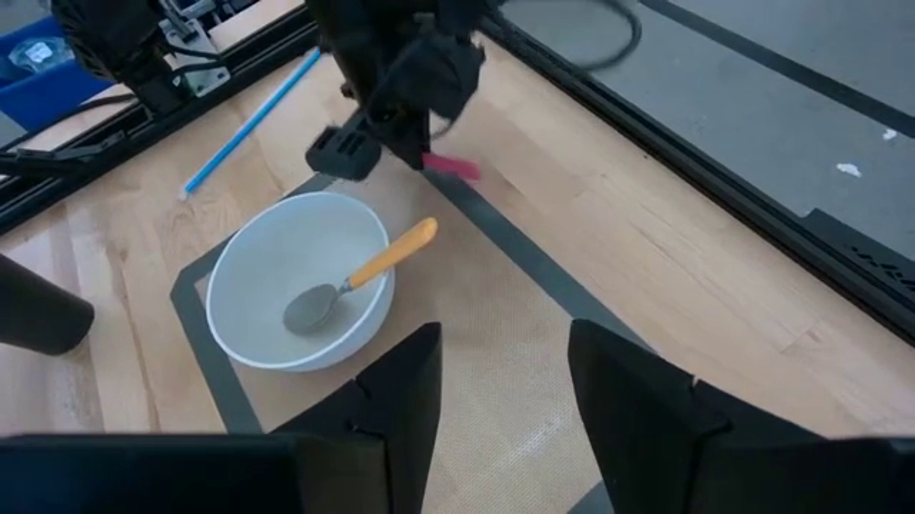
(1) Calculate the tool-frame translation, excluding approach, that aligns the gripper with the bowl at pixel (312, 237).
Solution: left: 140mm and down: 69mm
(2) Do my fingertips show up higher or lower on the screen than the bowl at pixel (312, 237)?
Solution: lower
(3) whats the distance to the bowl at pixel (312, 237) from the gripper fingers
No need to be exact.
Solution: 331mm
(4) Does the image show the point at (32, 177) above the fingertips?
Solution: yes
